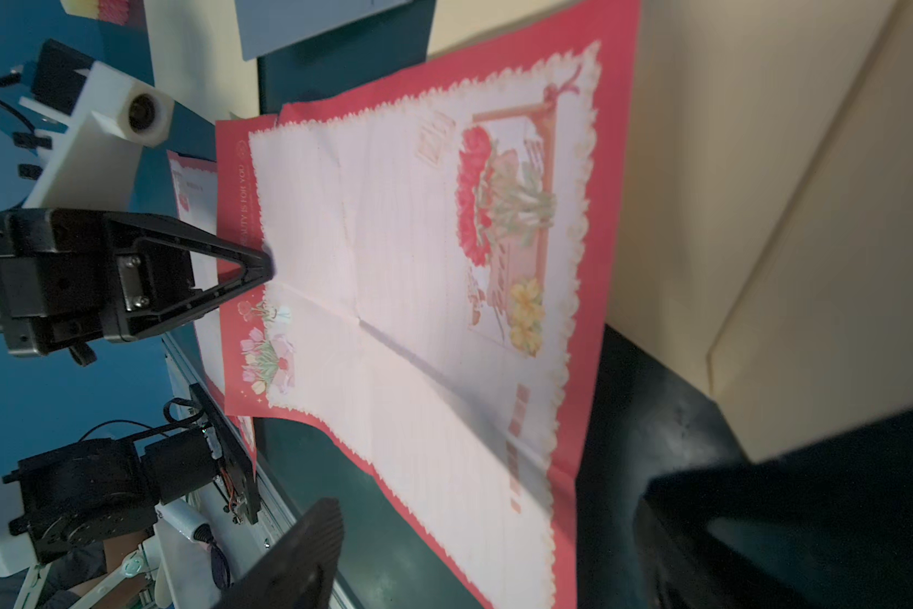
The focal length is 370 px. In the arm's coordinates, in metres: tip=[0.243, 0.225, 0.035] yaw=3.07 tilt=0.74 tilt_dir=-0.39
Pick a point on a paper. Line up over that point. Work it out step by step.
Paper: pixel (426, 195)
Going straight down, the gripper lands at: (533, 473)
Error right in the image ≈ -0.043 m
Error up in the image ≈ 0.076 m
Image right, in the arm's axes = (cos(yaw), sin(yaw)) = (cos(3.07), sin(3.07)) = (-0.997, 0.072)
Image up, in the arm's axes = (-sin(yaw), cos(yaw)) = (-0.072, -0.997)
Move = error right · image right + error up · image up = -0.043 · (-0.997, 0.072) + 0.076 · (-0.072, -0.997) = (0.037, -0.079) m
Goal = tip + move = (0.243, 0.225) + (0.037, -0.079) = (0.280, 0.146) m
Distance to move = √(0.037² + (-0.079)²) = 0.087 m
Lined up before moving (within 0.02 m)? 0.087 ≥ 0.02, so no
